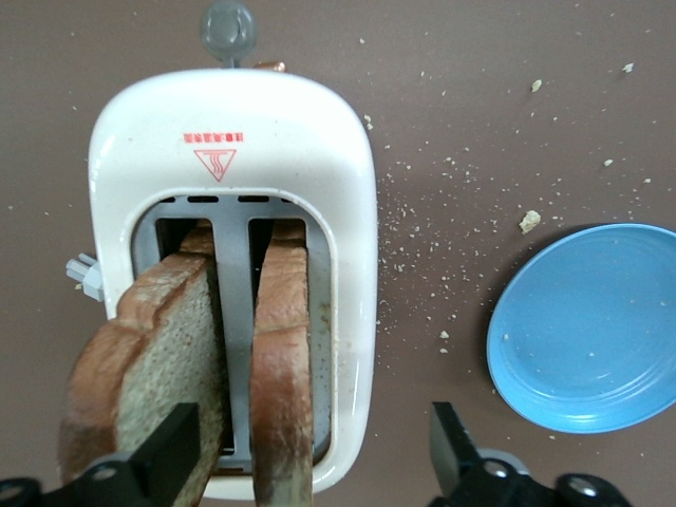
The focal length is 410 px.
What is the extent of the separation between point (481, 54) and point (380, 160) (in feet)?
0.347

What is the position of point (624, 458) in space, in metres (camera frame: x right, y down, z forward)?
(0.288, 0.204, 0.413)

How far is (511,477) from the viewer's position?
101 millimetres

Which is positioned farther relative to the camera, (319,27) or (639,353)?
(639,353)

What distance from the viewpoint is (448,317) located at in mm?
365

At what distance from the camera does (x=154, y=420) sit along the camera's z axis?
0.147 metres

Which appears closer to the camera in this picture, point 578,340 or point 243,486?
point 243,486

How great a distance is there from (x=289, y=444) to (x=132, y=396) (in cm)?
5.6

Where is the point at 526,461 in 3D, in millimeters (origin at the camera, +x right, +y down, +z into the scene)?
(189, 207, 414)

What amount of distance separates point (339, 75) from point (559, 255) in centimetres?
22.7

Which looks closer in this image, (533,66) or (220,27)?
(220,27)

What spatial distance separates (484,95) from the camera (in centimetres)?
31.0

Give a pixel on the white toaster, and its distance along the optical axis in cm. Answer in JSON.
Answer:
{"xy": [232, 158], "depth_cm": 16.6}

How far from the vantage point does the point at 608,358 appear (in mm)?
371

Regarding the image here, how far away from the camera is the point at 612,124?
31.6cm

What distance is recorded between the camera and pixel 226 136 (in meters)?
0.163

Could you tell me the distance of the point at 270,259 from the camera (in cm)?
17.1

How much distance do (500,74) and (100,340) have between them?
1.018 ft
